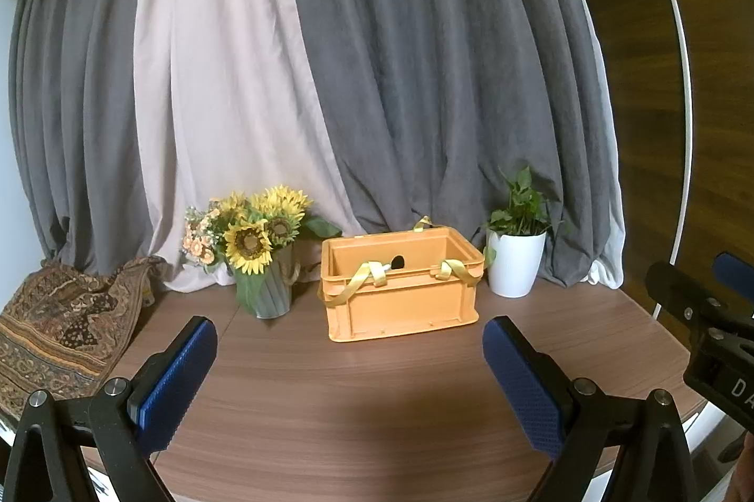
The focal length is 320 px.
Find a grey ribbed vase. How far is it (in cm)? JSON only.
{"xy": [269, 295], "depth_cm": 64.4}
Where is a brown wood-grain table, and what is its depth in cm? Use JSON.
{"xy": [353, 421], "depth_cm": 40.0}
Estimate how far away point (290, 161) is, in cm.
71.2
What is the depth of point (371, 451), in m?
0.35
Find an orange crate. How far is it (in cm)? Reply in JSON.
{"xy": [400, 289], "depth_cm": 55.0}
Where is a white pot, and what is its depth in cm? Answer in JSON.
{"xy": [514, 261], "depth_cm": 61.1}
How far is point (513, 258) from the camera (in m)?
0.61
